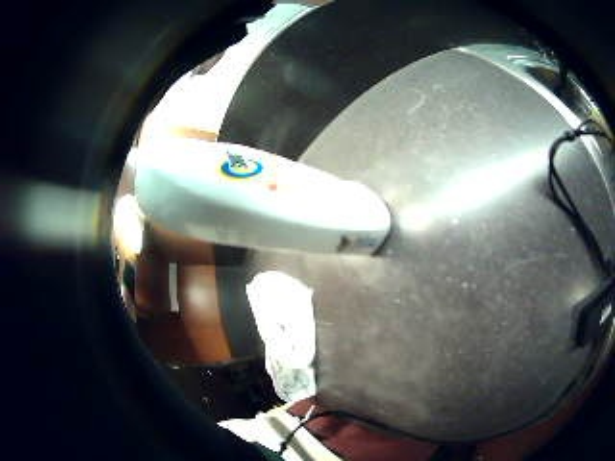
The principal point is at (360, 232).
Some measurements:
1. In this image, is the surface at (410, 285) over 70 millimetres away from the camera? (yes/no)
yes
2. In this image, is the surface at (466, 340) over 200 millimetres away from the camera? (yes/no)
no
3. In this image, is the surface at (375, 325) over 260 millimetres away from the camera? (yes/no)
no
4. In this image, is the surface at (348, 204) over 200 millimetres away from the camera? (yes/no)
no
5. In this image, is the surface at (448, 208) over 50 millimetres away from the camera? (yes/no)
yes
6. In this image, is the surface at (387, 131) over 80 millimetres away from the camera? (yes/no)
yes
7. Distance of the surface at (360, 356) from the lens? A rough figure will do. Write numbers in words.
one hundred sixty-two millimetres
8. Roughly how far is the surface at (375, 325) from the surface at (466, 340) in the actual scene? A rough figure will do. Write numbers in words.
ninety-seven millimetres
